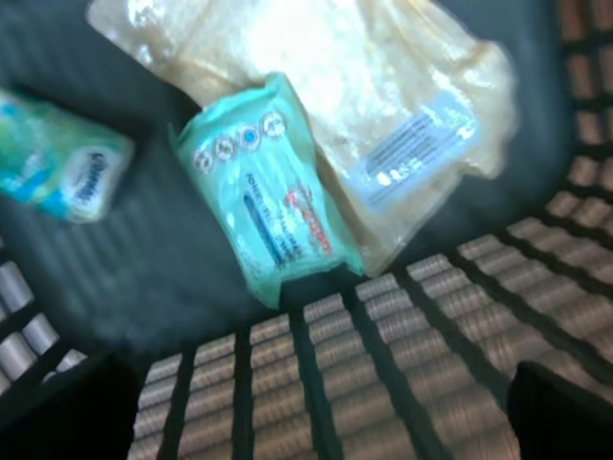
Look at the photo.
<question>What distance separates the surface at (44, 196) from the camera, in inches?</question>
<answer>9.0 in</answer>
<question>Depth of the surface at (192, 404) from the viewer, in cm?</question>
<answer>22.1 cm</answer>
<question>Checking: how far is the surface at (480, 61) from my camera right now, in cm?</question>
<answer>22.1 cm</answer>
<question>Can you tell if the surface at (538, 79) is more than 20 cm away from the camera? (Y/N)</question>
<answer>Y</answer>
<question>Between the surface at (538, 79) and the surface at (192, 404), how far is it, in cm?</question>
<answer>28.9 cm</answer>
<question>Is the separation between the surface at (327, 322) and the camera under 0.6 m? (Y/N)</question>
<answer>Y</answer>
